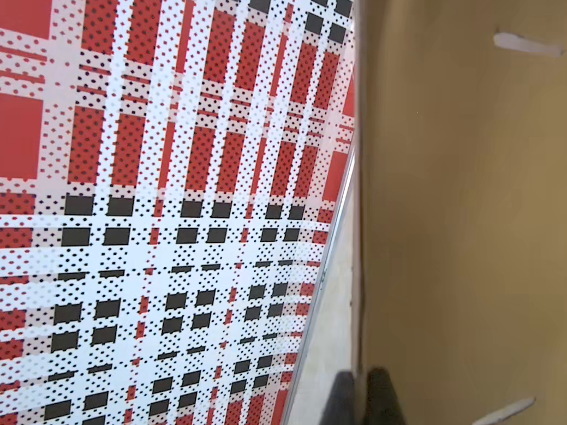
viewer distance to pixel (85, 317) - 45 cm.
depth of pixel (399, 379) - 15 cm.
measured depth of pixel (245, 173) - 46 cm.
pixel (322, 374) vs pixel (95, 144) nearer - Pixel (95, 144).
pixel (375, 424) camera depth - 7 cm.
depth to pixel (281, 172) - 48 cm.
